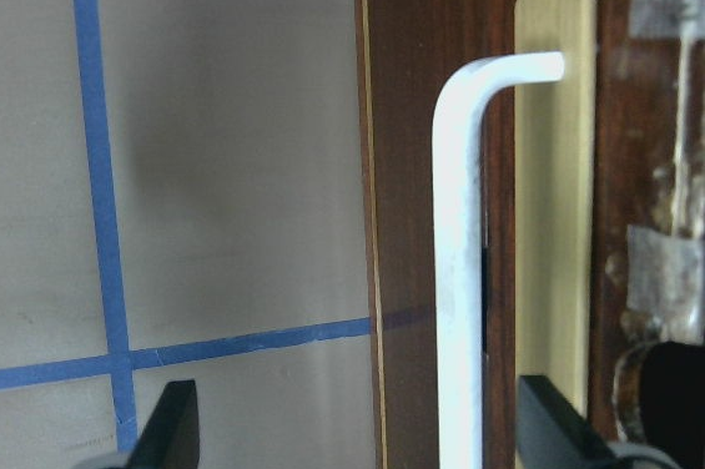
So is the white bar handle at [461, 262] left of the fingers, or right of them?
Right.
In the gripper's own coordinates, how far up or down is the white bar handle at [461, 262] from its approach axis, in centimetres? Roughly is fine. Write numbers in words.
Up by four centimetres.
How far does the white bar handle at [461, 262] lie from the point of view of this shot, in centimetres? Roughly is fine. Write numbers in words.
Fifteen centimetres.
